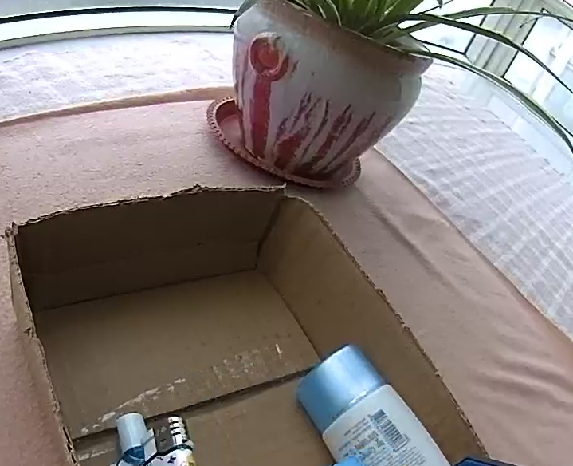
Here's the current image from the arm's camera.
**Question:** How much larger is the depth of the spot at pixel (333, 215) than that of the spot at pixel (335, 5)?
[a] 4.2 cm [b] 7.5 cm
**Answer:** b

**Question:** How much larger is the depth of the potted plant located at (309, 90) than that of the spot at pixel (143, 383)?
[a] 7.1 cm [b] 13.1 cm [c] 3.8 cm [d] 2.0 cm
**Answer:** b

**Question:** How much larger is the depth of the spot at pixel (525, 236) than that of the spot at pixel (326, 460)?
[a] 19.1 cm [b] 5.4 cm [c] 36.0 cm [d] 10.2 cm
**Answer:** c

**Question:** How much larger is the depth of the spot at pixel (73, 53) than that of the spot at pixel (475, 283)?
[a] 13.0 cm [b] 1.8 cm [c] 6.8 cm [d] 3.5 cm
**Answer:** c

